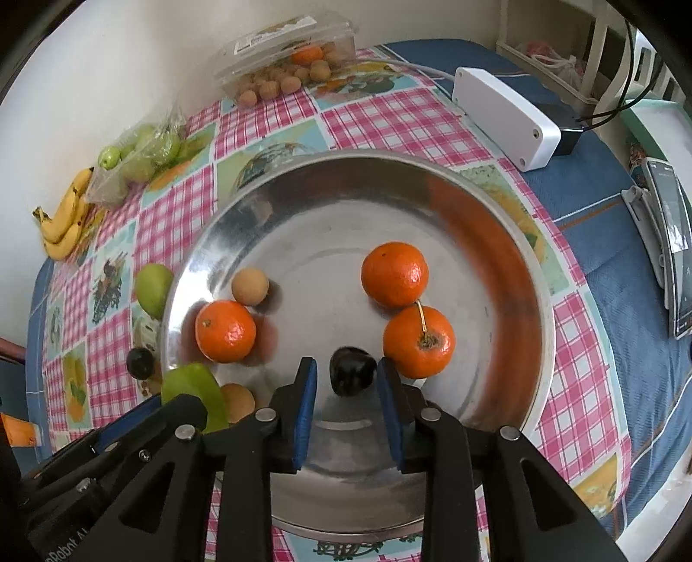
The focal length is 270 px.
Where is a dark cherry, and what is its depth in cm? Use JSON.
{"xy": [351, 365], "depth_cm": 12.6}
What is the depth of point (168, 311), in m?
0.152
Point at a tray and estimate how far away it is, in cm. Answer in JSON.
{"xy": [306, 223], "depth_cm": 18.4}
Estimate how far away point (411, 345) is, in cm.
11.8
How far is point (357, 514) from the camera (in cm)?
10.5
